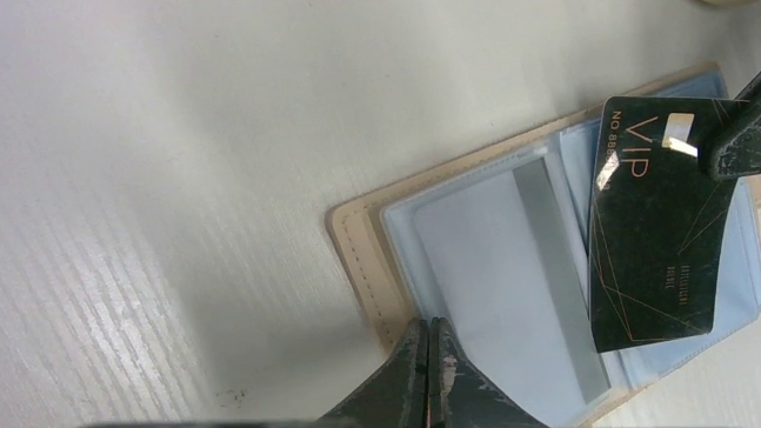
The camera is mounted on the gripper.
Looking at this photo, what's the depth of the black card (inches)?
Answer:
6.6 inches.
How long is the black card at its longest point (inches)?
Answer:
3.2 inches.
